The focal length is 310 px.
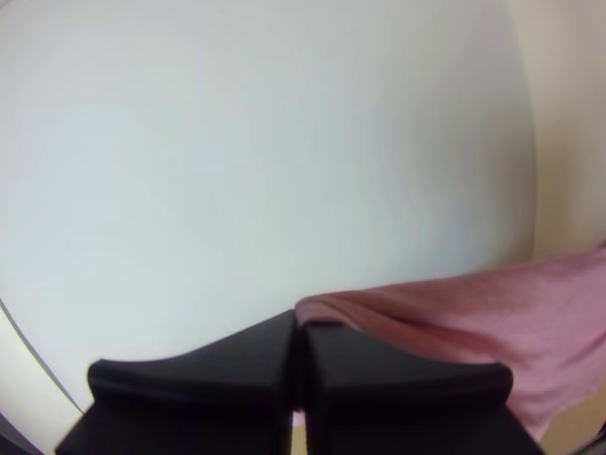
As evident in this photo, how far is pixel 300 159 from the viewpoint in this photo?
26.51 inches

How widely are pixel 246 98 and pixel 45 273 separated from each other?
2.208 feet

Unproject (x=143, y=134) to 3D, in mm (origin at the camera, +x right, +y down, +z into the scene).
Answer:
(-337, -202, 570)

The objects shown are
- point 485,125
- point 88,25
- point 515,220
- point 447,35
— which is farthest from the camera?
point 515,220

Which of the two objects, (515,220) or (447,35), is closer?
(447,35)

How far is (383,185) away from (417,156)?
0.127 metres

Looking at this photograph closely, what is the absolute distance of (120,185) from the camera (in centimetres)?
58.6

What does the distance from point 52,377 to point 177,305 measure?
597 millimetres

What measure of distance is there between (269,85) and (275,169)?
18.7 centimetres

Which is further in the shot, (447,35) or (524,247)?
(524,247)

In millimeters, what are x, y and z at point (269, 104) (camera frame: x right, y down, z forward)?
(-72, -264, 621)

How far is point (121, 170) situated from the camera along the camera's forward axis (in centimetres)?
57.8

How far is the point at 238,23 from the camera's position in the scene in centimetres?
54.9

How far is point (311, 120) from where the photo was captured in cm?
65.4

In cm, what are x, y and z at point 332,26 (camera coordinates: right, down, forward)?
(6.9, -46.6, 59.8)

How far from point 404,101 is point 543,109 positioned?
659mm

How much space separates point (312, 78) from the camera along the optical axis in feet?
2.054

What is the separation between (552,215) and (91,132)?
60.76 inches

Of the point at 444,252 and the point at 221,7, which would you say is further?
the point at 444,252

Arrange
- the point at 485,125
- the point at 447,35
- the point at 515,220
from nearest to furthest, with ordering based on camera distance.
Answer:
the point at 447,35
the point at 485,125
the point at 515,220

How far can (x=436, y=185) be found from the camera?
79.2 cm

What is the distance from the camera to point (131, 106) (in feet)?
1.787

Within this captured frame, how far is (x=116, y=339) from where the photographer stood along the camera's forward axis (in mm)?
680
